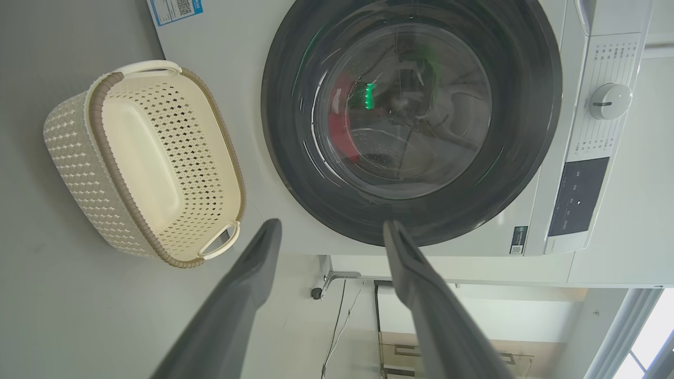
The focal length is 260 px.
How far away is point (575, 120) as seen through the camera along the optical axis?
0.367m

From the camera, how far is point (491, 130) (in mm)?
410

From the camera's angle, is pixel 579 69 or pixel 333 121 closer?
pixel 579 69

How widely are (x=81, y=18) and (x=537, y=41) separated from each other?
676 millimetres

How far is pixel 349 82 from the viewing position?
47.0 centimetres

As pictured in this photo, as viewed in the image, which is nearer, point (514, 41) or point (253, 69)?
point (514, 41)

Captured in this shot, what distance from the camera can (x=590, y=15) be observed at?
310mm

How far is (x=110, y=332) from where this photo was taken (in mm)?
405

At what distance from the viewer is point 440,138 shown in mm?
465

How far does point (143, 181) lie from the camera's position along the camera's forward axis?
1.542 feet

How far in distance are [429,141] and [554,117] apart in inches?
7.26

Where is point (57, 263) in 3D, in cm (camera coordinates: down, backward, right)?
(8.6, -33.9, -39.1)

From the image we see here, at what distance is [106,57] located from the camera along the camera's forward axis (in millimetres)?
416

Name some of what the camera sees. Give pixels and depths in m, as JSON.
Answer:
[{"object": "control dial", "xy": [607, 100], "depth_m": 0.339}]

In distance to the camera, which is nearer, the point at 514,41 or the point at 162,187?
the point at 514,41

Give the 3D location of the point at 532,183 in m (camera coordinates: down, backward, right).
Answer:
(-0.030, -0.424, 0.327)

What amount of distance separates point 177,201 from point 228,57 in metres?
0.286

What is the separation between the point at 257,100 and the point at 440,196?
1.218 ft
